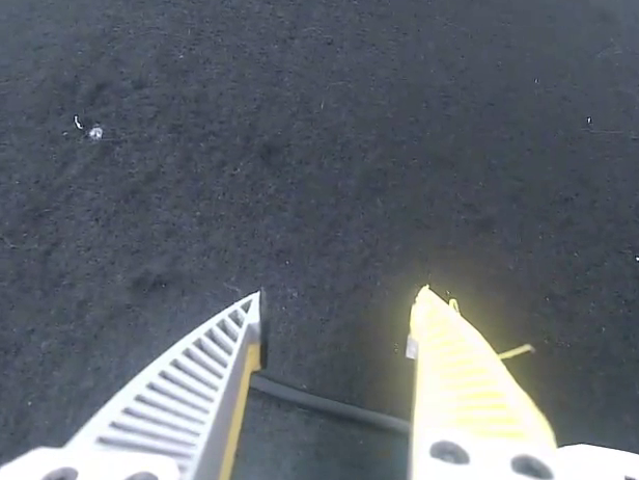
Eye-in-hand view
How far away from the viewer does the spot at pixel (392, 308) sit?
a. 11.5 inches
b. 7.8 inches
b
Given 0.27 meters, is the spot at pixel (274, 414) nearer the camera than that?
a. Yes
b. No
a
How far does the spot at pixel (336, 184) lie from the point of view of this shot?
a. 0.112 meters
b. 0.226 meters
b
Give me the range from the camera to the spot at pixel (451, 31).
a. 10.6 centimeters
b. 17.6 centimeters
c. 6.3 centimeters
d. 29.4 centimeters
d
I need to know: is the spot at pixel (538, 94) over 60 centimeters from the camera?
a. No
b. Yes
a
